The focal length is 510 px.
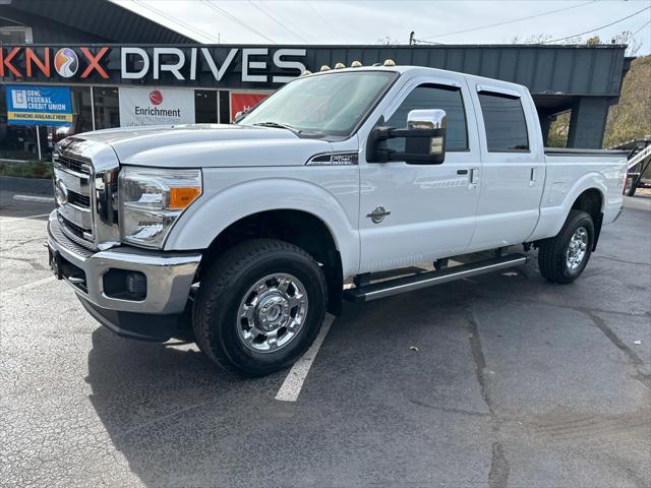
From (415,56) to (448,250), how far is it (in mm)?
9891

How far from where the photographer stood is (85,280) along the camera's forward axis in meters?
3.10

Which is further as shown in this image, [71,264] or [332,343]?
[332,343]

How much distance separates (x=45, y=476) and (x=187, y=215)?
150 cm

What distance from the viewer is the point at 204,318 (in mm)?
3156

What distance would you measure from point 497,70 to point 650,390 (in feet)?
35.0

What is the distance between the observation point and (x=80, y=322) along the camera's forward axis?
4.39 m

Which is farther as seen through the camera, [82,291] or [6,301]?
[6,301]

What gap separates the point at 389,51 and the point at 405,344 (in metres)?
10.6

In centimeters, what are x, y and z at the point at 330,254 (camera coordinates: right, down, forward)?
(3, 8, 379)

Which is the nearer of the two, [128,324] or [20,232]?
[128,324]

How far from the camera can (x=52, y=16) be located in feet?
57.8

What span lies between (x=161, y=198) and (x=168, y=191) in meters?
0.06

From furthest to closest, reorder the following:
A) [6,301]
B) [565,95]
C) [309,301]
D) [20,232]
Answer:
[565,95]
[20,232]
[6,301]
[309,301]

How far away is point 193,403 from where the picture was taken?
10.6 feet

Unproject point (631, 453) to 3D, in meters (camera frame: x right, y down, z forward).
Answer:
(1.74, 1.19, 2.89)

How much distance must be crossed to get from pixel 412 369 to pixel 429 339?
0.66 m

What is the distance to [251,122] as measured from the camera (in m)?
4.44

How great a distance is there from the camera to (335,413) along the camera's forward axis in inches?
125

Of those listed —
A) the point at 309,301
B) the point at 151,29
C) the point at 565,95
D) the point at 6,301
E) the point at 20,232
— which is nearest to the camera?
the point at 309,301

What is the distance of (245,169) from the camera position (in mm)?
3123

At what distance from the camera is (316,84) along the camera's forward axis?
449 cm

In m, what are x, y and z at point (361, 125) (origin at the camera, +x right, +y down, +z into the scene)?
(0.26, -0.85, 3.67)
